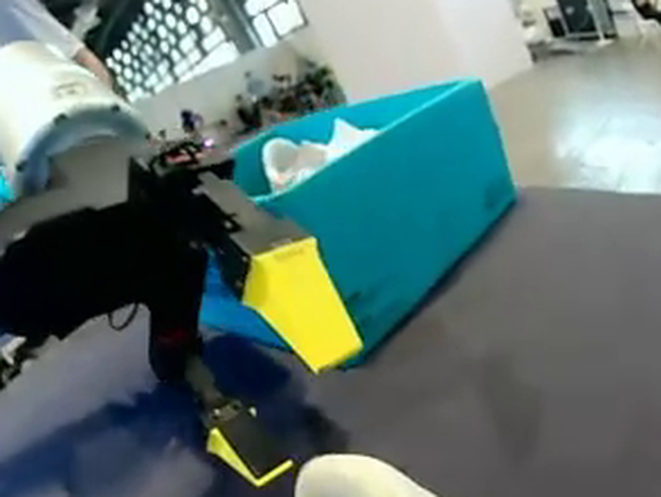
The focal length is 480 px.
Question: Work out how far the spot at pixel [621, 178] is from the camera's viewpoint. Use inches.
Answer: Roughly 89 inches.

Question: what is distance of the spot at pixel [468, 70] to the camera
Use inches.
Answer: Roughly 209 inches.

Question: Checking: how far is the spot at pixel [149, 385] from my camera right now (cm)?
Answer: Roughly 43 centimetres.

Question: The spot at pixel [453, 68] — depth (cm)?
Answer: Roughly 530 centimetres.

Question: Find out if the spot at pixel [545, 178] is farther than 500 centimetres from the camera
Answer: No.

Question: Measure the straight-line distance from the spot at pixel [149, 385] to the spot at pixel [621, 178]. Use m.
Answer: Roughly 2.63 metres.

